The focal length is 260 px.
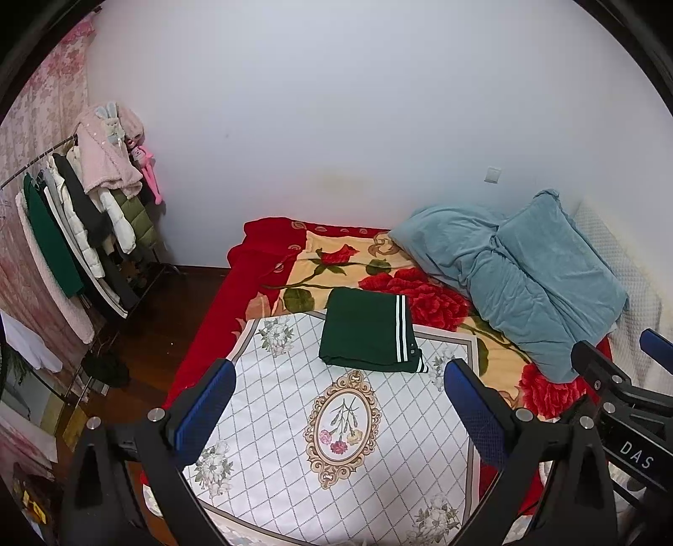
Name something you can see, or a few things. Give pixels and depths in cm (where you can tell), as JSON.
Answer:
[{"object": "wooden floor", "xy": [168, 311], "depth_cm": 150.0}, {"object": "crumpled blue duvet", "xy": [517, 273], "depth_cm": 78.9}, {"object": "dark green garment", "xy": [366, 332], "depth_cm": 80.9}, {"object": "red floral blanket", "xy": [358, 269], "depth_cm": 111.9}, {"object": "clothes rack", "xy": [80, 235]}, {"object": "white patterned cloth", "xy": [337, 437], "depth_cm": 61.1}]

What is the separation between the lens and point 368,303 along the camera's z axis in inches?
34.69

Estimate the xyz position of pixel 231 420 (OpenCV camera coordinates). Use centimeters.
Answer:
(-29.6, 39.5, 62.0)

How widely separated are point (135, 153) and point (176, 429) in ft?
5.76

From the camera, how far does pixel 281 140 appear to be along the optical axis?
108.4 cm

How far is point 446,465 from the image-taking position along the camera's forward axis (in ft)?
1.70

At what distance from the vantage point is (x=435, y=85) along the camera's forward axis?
2.564 feet

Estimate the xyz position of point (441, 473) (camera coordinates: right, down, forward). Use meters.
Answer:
(0.294, 0.513, 0.500)

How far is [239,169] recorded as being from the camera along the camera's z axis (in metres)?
1.21

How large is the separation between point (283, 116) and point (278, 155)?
208mm

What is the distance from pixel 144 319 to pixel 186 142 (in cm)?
121.4

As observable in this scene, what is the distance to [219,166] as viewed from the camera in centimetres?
120.3

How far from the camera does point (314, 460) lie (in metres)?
0.56

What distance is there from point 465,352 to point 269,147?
49.47 inches

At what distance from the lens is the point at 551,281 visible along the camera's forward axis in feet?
2.29

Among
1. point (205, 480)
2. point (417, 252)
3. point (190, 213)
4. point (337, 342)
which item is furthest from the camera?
point (190, 213)

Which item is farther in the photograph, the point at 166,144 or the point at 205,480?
the point at 166,144

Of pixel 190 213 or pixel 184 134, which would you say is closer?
pixel 184 134
